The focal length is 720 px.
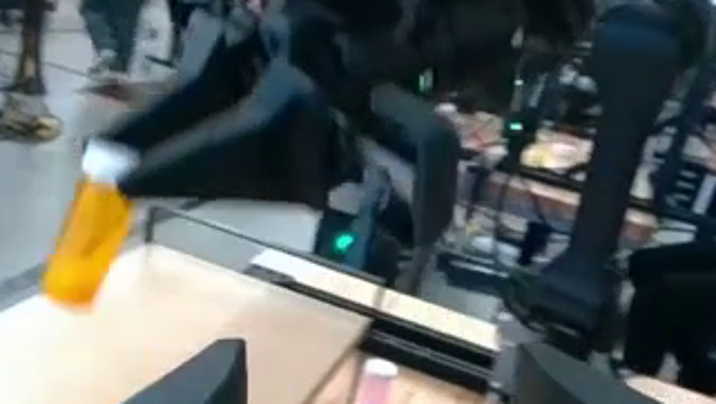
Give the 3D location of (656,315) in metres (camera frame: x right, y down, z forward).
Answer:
(0.761, 0.293, 1.859)

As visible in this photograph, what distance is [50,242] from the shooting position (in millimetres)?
2877

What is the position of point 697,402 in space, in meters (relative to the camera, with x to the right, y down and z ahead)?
(0.386, 0.230, 0.824)

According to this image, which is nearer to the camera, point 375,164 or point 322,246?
point 375,164

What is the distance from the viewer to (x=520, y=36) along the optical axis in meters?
0.32

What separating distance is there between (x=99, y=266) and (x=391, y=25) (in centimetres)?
15.3

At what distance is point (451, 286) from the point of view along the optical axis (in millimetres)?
2888

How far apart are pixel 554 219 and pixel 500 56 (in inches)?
57.58

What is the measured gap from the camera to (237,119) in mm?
281

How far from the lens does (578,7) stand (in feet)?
1.07

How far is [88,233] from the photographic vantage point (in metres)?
0.27

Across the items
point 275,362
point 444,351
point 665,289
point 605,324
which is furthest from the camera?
point 665,289

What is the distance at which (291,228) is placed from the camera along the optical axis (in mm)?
3574

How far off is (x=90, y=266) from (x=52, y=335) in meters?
0.18

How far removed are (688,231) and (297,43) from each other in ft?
6.09

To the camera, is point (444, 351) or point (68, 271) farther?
point (444, 351)

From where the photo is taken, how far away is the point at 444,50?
0.31 meters
